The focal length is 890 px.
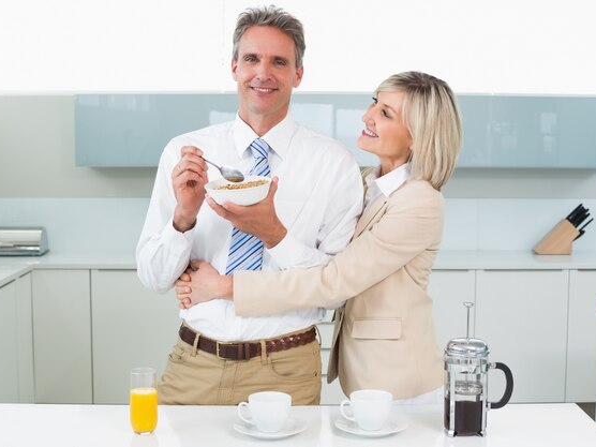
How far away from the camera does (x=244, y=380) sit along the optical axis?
7.19ft

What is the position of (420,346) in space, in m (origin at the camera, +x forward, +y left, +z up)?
(2.25, -0.31, -0.31)

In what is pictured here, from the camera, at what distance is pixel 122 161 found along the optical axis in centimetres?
433

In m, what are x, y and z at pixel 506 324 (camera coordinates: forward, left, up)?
(4.22, -0.99, -0.48)

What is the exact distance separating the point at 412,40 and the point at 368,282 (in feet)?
8.88

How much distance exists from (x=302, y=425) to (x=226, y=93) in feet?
8.79

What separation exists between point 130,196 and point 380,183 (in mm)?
2644

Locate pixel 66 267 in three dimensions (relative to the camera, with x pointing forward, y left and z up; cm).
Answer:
(416, 108, -21)

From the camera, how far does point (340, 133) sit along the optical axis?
4.32 meters

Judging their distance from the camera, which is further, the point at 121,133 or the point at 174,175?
the point at 121,133

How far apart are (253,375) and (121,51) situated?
9.43 feet

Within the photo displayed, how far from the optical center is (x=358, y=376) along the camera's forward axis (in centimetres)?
226

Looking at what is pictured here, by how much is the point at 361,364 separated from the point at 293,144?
0.60m

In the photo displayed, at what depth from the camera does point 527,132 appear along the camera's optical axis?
4359mm

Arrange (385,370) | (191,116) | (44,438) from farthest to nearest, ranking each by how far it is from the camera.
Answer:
(191,116)
(385,370)
(44,438)

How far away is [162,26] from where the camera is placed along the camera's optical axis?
4638mm

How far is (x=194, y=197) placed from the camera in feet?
6.86

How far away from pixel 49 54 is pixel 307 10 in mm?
1366

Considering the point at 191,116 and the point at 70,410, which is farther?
the point at 191,116

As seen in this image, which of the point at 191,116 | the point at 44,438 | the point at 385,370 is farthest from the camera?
the point at 191,116

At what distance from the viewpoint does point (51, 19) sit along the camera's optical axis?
465 centimetres

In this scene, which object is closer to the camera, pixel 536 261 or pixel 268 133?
pixel 268 133

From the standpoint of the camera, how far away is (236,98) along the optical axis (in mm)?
4284
